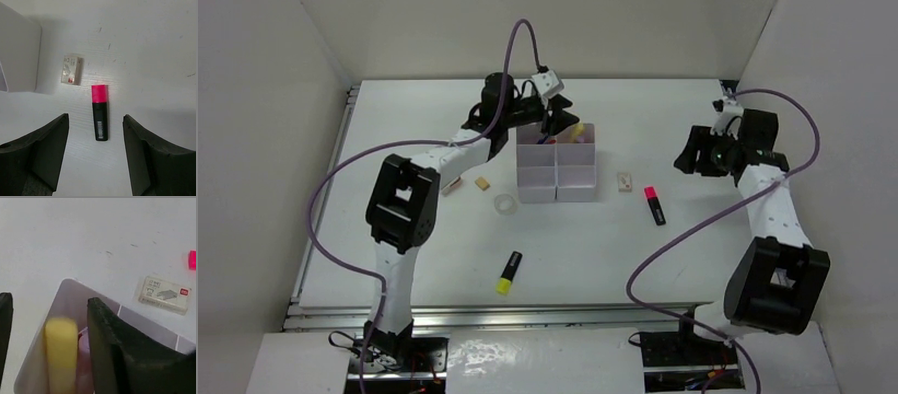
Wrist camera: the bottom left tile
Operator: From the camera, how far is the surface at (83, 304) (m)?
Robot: 0.239
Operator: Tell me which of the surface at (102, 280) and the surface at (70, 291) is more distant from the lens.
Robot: surface at (102, 280)
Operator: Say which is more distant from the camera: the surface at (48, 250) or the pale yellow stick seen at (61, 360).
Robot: surface at (48, 250)
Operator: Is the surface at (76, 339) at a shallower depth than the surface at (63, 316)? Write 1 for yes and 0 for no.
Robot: 1
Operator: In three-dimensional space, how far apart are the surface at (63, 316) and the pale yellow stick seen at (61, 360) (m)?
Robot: 0.042
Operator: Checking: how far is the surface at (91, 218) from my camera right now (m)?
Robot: 0.432
